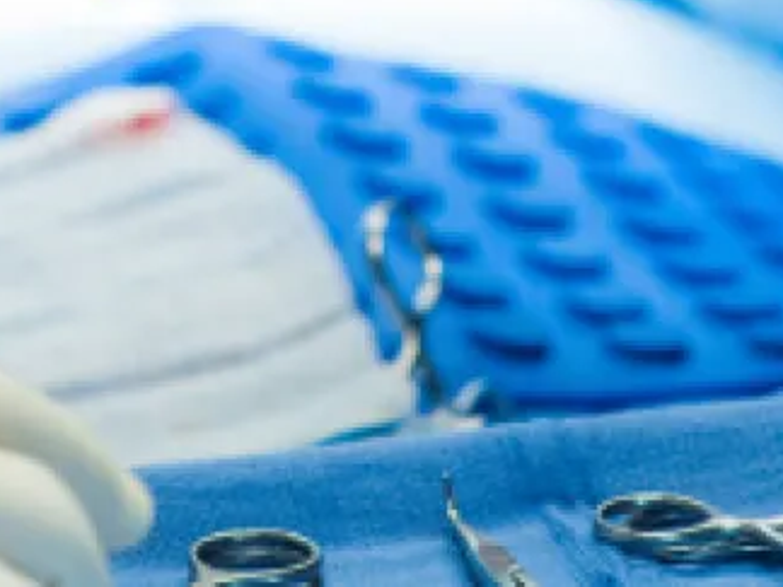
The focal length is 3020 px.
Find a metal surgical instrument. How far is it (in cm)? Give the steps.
Location: (419, 315)
Opposite edges: (378, 201), (457, 428)
Apparent size = √((457 − 378)² + (428 − 201)²) = 240 px
Actual size ≈ 7.0 cm
Distance = focal length × actual size ÷ apparent size = 3020 × 7.0 ÷ 240 = 88.1 cm
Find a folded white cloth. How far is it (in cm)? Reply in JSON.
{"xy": [138, 279], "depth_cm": 90.2}
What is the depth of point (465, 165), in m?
0.944
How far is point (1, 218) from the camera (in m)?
0.914
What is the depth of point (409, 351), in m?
0.882
